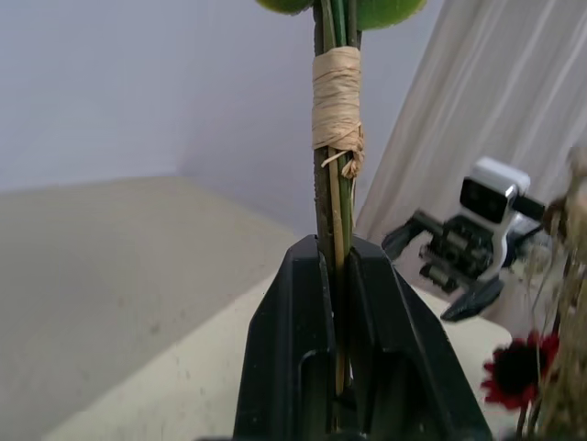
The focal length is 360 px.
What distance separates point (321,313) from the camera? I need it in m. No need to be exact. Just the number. 0.06
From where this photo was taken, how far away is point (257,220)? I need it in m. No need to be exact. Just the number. 0.80
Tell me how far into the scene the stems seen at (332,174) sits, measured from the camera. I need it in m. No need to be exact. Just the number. 0.08
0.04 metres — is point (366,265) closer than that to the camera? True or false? False
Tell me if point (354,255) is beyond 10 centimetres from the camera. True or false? False
